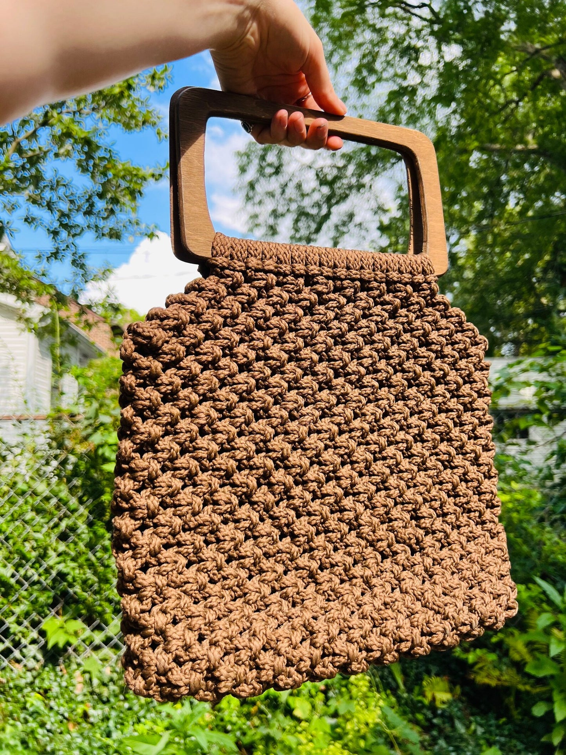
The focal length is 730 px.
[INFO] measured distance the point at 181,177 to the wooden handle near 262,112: 82 mm
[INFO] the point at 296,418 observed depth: 506 mm
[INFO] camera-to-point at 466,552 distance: 550 mm
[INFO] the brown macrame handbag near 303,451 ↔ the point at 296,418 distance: 23 mm
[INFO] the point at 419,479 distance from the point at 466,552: 68 mm
